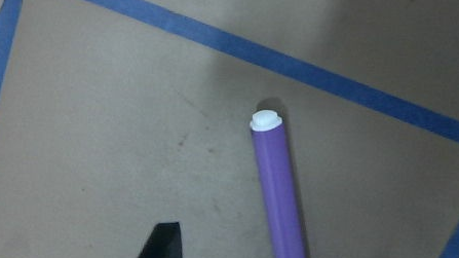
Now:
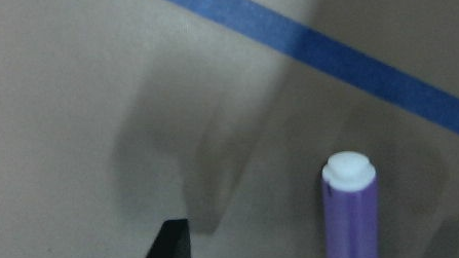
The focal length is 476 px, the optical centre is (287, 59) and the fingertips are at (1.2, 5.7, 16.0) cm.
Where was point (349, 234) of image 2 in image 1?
[270, 160]
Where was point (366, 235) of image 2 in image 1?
[280, 160]
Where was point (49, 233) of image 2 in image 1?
[82, 177]
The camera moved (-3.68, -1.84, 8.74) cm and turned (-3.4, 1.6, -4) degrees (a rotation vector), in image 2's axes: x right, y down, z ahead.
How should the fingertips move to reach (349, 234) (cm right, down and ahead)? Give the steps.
Same point in image 1: (270, 160)
Lens distortion: small
Corrected for the turn = (270, 160) rotated by (3.4, -1.6, 4) degrees = (251, 129)
Parallax in y = 129 - 234 = -105 px
Pixels from centre = 129 - 59 = 70 px
Depth = (focal length · move down - pixels from centre · move ahead) / parallax = (476 · (-1.84) - 70 · 8.74) / (-105) = (-875.84 - 611.8) / (-105) = -1487.64 / (-105) = 14.2 cm
Right of the camera = (x - centre x) · depth / focal length = (349 - 287) · 14.2 / 476 = 1.8 cm
Down from the camera = (y - centre y) · depth / focal length = (234 - 59) · 14.2 / 476 = 5.2 cm
Offset = (right, down, depth) - fingertips = (1.8, 5.2, 14.2) - (1.2, 5.7, 16.0) = (0.6, -0.5, -1.8) cm
Is that point where the fingertips would close? yes
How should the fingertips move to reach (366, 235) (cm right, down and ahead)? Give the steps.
Same point in image 1: (280, 160)
Lens distortion: small
Corrected for the turn = (280, 160) rotated by (3.4, -1.6, 4) degrees = (261, 130)
Parallax in x = 261 - 366 = -105 px
Pixels from centre = 261 - 287 = -26 px
Depth = (focal length · move right - pixels from centre · move ahead) / parallax = (476 · (-3.68) - (-26) · 8.74) / (-105) = (-1751.68 - (-227.24)) / (-105) = -1524.44 / (-105) = 14.5 cm
Right of the camera = (x - centre x) · depth / focal length = (366 - 287) · 14.5 / 476 = 2.4 cm
Down from the camera = (y - centre y) · depth / focal length = (235 - 59) · 14.5 / 476 = 5.4 cm
Offset = (right, down, depth) - fingertips = (2.4, 5.4, 14.5) - (1.2, 5.7, 16.0) = (1.2, -0.3, -1.5) cm
Is that point where the fingertips would close? yes
